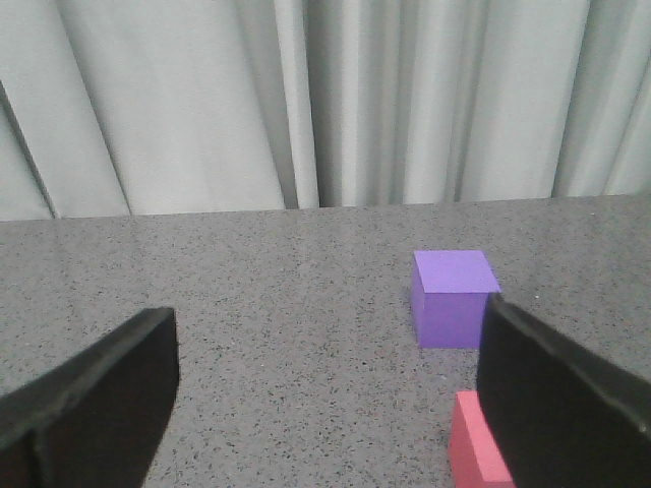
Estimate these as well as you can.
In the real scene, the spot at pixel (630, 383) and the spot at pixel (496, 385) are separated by 2.9cm, point to point.
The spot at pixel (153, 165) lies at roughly 62.0cm from the camera.
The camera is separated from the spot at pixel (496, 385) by 9.8cm.
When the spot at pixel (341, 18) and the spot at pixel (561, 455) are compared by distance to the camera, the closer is the spot at pixel (561, 455).
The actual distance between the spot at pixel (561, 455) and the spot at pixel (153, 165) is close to 60.6cm.
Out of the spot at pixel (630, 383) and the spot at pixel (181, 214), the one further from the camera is the spot at pixel (181, 214).
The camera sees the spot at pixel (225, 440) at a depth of 35.3cm.
